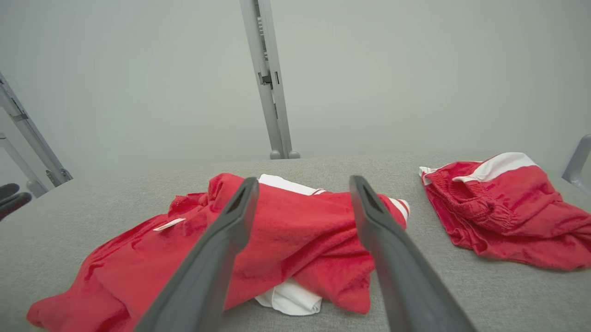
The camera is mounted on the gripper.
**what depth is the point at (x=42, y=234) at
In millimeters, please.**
357

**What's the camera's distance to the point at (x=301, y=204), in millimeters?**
229

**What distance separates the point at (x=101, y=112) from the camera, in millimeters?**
822

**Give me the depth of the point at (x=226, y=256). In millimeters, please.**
73

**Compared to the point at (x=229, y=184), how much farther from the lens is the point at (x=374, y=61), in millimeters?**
386

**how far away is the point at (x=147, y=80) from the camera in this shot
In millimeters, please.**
740

